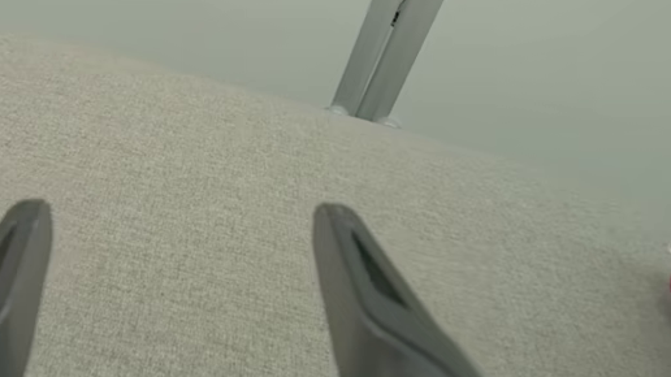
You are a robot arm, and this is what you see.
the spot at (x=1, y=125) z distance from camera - 12 inches
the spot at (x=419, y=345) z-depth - 3 inches
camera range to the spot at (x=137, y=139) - 13 inches
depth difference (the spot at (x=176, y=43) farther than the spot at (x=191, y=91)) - 13 inches
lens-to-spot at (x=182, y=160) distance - 13 inches
